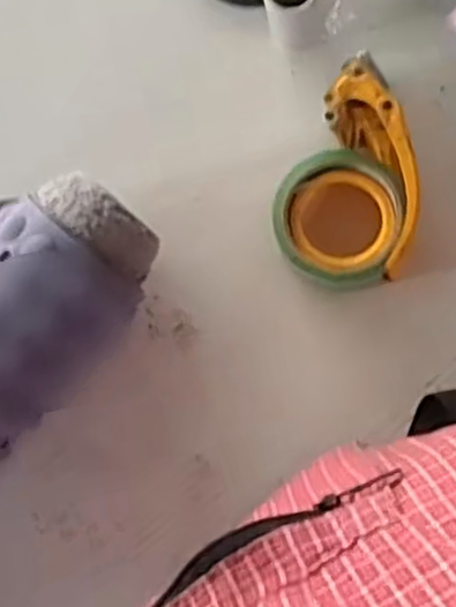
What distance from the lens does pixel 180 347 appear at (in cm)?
60.5

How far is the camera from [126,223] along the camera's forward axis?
529 mm

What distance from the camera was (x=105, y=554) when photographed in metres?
0.60

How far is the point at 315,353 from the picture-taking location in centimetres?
59.3

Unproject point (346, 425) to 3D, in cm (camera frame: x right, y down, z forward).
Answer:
(8.7, 8.6, 58.5)

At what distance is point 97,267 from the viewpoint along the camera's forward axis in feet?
1.75

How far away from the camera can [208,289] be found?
23.72 inches

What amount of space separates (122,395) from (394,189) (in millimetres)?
244

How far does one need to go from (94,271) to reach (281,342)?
14.8cm

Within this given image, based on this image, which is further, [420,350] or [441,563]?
[420,350]

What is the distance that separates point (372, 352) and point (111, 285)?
192mm

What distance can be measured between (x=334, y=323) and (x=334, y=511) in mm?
291

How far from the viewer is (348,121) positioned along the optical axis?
594 millimetres

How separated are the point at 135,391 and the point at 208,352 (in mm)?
58

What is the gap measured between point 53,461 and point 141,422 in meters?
0.07

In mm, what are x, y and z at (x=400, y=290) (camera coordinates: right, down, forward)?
(128, -10, 587)

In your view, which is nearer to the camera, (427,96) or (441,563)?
(441,563)

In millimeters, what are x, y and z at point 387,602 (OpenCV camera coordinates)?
(52, 95, 263)

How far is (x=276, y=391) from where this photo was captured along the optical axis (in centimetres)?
59.7

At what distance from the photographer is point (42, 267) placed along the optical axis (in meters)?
0.52
